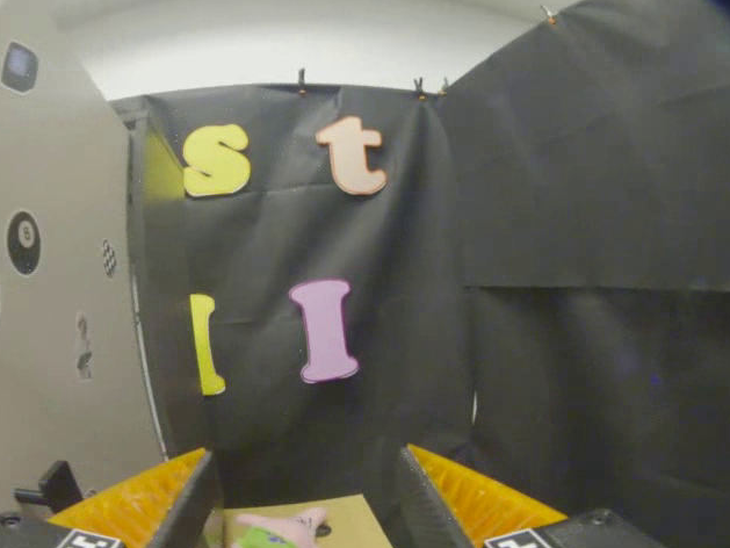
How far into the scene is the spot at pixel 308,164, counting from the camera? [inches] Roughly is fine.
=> 41
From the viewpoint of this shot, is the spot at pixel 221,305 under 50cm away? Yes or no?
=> No.
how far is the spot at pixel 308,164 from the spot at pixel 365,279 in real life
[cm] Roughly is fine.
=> 41
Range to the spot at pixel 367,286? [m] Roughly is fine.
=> 1.05
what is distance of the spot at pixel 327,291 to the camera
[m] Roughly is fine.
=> 1.02
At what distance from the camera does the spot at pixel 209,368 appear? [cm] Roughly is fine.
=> 92
